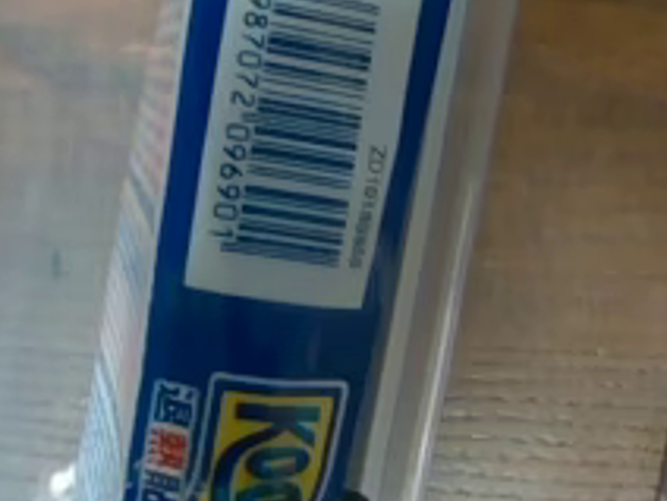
Q: distance between pixel <611, 322> and pixel <451, 266> in centimeters? No need to be exact.
Answer:
The distance of pixel <611, 322> from pixel <451, 266> is about 3 centimetres.
Q: distance between pixel <498, 102> and pixel <498, 244> in centimeters? No need to be exact.
Answer:
The distance of pixel <498, 102> from pixel <498, 244> is about 3 centimetres.
Q: distance between pixel <470, 363> and pixel <567, 363> in centimeters? No need to be exact.
Answer:
The distance of pixel <470, 363> from pixel <567, 363> is about 2 centimetres.
what is distance of pixel <470, 363> to the camera
[centimeters] No need to be exact.
Answer:
From where the picture was taken, pixel <470, 363> is about 20 centimetres away.
